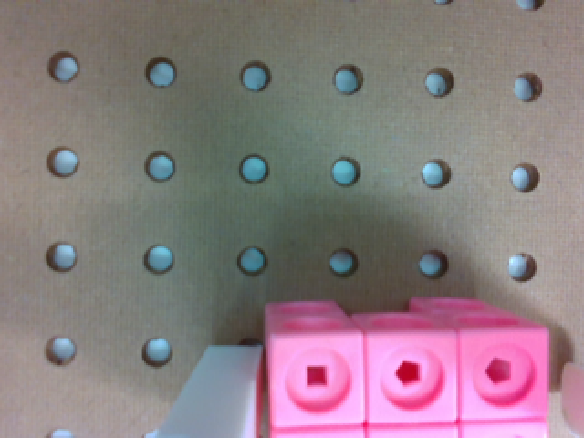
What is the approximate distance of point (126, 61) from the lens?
0.495 ft

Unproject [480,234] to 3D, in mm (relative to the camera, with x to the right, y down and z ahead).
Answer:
(53, 5, 158)

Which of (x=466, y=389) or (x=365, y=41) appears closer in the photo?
(x=466, y=389)

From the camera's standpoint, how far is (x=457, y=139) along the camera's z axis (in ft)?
0.52

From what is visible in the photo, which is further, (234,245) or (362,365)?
(234,245)

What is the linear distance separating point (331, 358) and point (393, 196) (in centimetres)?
5.7

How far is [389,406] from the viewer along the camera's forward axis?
11.7 centimetres

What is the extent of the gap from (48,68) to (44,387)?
0.09 meters

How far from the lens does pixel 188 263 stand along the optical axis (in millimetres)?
153

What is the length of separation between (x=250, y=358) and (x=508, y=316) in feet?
0.21

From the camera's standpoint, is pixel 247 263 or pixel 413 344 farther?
pixel 247 263

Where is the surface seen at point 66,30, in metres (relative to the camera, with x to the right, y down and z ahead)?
(-0.060, -0.050, 0.150)

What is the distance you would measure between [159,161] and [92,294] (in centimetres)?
4.0

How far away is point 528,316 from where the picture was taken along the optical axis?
0.16 meters

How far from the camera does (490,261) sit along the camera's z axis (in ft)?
0.52

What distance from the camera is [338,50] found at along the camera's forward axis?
0.15 m

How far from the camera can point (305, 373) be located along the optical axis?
0.12 metres

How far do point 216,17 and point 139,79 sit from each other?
1.05 inches

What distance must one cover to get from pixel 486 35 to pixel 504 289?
0.234 feet

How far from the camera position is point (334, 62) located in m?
0.15

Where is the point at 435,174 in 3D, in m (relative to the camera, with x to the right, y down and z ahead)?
(0.040, -0.012, 0.159)
